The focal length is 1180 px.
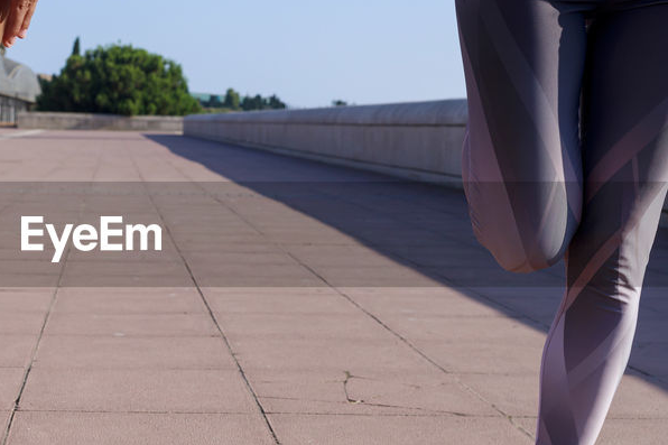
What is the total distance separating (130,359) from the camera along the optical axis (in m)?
4.14

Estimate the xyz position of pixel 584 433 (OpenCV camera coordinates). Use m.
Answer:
(0.47, 0.40, 2.28)

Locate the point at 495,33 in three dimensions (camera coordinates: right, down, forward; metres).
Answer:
(0.29, -0.34, 2.15)

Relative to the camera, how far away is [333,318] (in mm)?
5153

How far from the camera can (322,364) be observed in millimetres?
4181

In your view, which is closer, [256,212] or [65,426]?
[65,426]

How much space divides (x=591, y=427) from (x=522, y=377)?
1.82 meters

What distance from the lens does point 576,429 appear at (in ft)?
7.46

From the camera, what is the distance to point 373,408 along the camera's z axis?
355cm

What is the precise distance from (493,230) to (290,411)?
1.43 metres

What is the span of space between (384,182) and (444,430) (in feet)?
40.2

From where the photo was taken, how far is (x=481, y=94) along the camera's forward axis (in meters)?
2.21

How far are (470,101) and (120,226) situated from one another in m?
6.89

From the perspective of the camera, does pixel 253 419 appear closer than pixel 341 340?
Yes

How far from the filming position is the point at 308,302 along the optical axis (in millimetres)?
5612

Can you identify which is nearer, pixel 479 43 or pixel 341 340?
pixel 479 43

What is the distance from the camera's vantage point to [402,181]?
15.6 meters

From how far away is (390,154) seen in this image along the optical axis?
16577mm

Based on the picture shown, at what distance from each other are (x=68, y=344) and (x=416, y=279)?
101 inches

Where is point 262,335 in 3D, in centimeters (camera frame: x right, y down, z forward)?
(-29, 46, 473)

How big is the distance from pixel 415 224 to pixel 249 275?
3398 mm

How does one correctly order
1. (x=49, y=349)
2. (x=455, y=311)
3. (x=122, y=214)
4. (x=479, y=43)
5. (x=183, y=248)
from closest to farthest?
(x=479, y=43), (x=49, y=349), (x=455, y=311), (x=183, y=248), (x=122, y=214)

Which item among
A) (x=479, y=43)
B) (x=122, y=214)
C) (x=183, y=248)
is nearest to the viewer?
(x=479, y=43)
